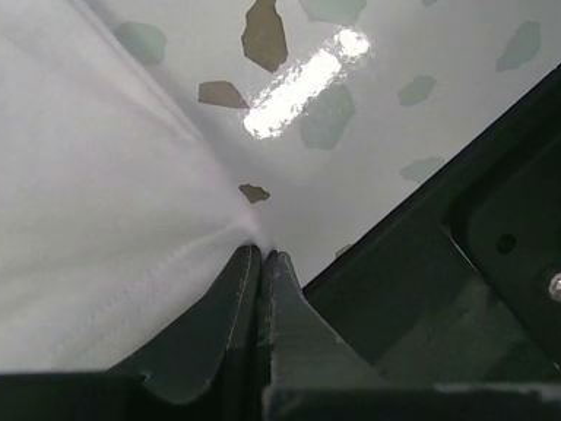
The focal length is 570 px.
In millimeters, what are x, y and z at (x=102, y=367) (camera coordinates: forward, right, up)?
(161, -49, -43)

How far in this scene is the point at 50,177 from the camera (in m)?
0.146

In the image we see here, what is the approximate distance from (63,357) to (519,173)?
13.6cm

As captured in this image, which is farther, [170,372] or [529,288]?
[529,288]

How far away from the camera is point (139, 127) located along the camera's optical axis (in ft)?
0.478

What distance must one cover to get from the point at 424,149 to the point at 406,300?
4.6 centimetres

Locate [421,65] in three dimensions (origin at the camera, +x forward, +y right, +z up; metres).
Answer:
(0.156, 0.040, 0.041)

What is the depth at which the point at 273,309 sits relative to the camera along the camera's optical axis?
0.103 metres

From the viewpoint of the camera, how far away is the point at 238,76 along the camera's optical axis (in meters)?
0.148

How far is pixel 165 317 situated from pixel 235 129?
5.6cm

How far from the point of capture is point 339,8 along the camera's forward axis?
14.8 centimetres

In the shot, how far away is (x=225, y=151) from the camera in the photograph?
15.3cm

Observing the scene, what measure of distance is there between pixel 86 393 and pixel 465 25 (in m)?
0.150

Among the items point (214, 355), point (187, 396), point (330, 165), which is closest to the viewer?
point (187, 396)

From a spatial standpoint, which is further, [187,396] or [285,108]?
[285,108]

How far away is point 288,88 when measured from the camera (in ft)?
0.497

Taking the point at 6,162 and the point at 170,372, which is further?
the point at 6,162

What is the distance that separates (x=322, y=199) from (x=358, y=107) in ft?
0.091

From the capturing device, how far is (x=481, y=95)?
0.162 meters

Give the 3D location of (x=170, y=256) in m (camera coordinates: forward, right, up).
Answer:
(0.157, -0.030, -0.012)

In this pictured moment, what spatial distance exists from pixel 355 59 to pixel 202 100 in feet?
0.141

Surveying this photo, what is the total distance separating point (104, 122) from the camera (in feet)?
0.473

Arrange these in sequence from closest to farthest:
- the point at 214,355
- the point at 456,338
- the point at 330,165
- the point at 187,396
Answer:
the point at 187,396 → the point at 214,355 → the point at 330,165 → the point at 456,338
